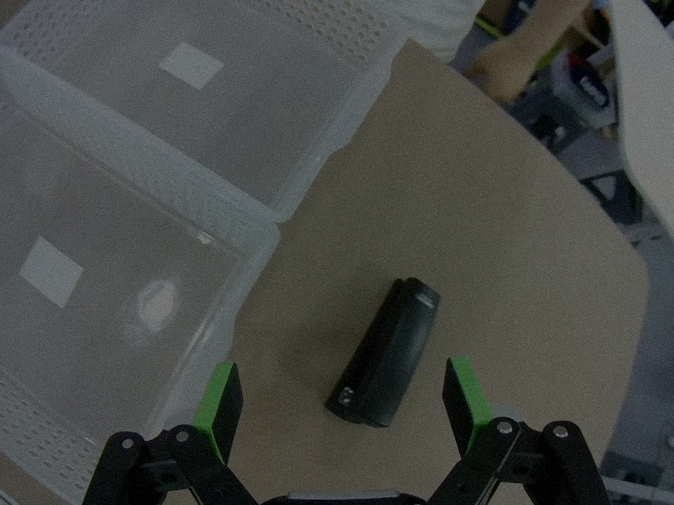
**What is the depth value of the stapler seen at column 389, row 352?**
10.0 inches

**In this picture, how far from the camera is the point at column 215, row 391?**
4.6 inches

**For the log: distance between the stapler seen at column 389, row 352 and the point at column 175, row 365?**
6.0 inches

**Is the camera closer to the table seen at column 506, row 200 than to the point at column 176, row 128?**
nope

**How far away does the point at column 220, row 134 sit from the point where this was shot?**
11.3 inches

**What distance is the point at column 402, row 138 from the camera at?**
13.4 inches

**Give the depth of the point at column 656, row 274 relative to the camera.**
72.0 inches

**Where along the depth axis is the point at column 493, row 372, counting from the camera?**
12.9 inches

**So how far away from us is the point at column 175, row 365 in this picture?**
9.9 inches

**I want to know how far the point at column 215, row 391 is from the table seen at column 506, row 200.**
13.6 inches

